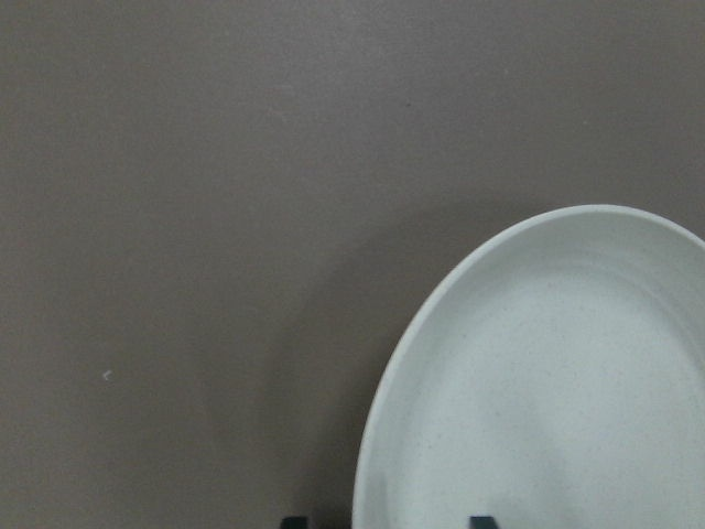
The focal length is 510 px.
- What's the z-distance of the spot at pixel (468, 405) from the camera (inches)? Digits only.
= 7.1
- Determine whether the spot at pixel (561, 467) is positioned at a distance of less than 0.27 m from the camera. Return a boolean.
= true
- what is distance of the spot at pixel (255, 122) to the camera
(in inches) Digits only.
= 6.8
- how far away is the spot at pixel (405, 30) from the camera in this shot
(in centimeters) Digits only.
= 19.8
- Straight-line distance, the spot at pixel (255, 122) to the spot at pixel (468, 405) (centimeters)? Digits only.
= 12.3
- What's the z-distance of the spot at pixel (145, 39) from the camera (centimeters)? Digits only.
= 16.4
